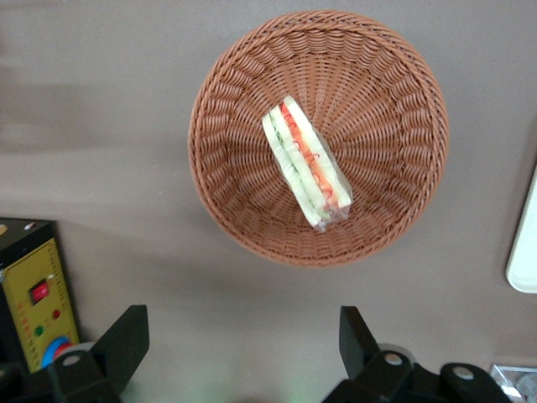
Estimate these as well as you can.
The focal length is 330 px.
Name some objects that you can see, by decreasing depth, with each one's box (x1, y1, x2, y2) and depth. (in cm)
yellow black control box: [0, 218, 79, 372]; 45.9 cm
brown wicker basket: [189, 11, 448, 267]; 38.5 cm
clear plastic object: [262, 96, 352, 232]; 33.6 cm

